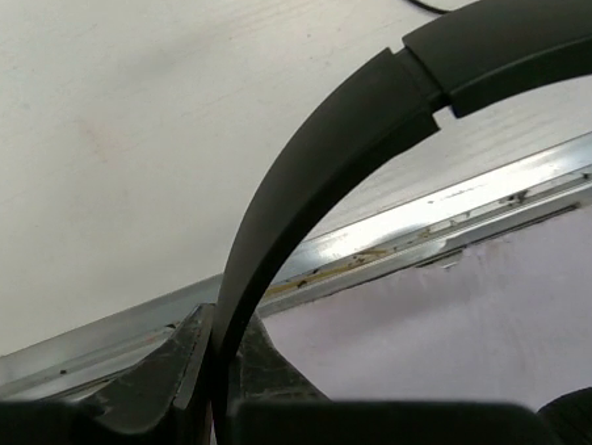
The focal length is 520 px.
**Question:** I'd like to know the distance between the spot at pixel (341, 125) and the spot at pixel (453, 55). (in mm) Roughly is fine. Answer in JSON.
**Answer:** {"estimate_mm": 19}

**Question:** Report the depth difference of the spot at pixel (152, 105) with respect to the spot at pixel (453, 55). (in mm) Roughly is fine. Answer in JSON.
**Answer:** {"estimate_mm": 210}

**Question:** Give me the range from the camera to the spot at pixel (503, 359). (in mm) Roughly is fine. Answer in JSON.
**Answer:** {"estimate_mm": 323}

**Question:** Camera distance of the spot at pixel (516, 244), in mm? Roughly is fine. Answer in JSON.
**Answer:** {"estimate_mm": 308}

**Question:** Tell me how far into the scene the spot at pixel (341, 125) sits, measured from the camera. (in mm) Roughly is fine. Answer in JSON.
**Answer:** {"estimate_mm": 85}

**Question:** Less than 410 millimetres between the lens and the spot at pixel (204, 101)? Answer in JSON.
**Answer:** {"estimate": true}

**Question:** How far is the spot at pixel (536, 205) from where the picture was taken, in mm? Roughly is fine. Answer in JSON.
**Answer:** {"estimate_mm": 307}

